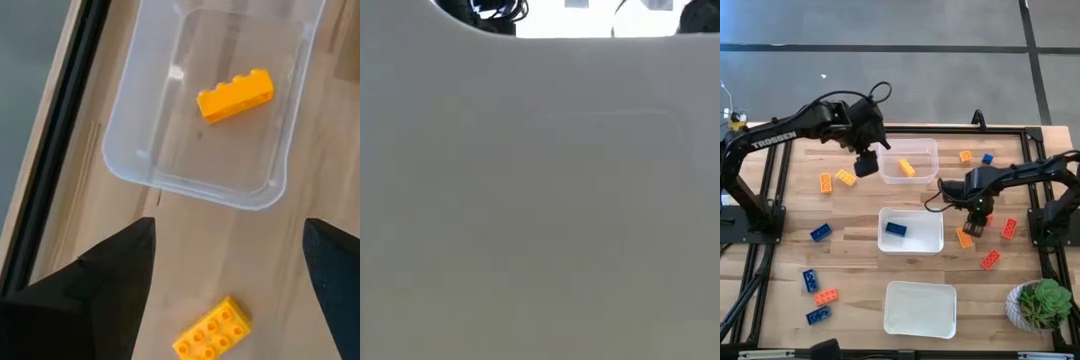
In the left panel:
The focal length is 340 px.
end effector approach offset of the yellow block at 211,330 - 13.0 centimeters
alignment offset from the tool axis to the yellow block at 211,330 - left: 0.5 centimeters / down: 16.9 centimeters
